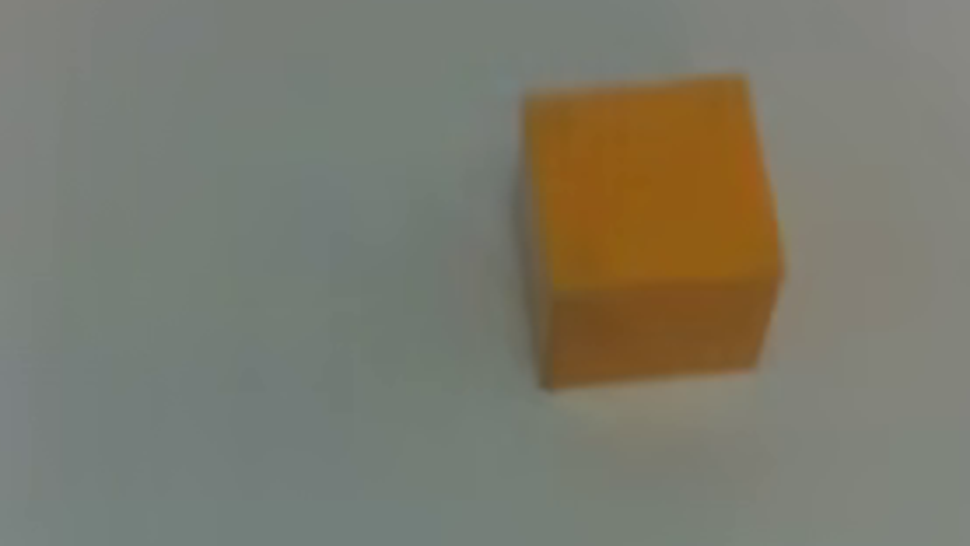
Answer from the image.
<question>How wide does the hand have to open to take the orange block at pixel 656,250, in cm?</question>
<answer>4.2 centimeters</answer>
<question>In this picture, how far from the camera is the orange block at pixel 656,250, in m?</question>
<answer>0.365 meters</answer>
